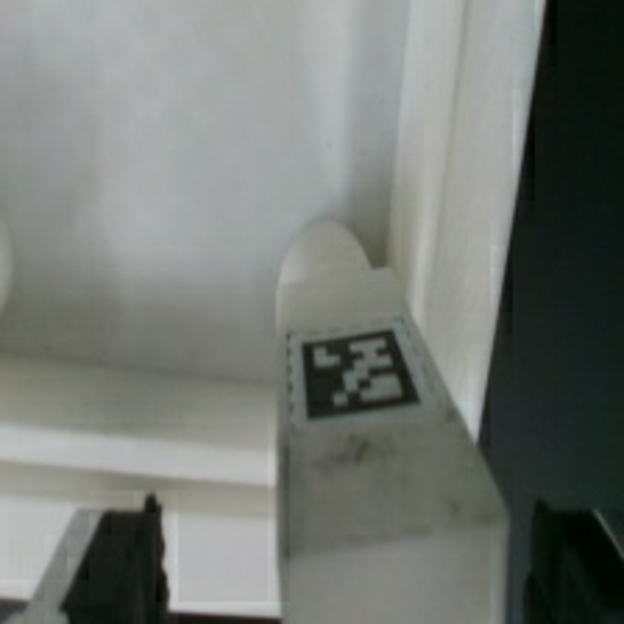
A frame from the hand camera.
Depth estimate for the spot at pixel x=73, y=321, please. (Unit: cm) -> ~14.6 centimeters
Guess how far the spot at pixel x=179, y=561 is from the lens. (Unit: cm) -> ~13.5 centimeters
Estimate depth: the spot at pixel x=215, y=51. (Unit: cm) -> ~13.4 centimeters
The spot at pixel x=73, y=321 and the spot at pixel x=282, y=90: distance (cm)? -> ~8.1 centimeters
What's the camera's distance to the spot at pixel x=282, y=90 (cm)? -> ~13.8 centimeters
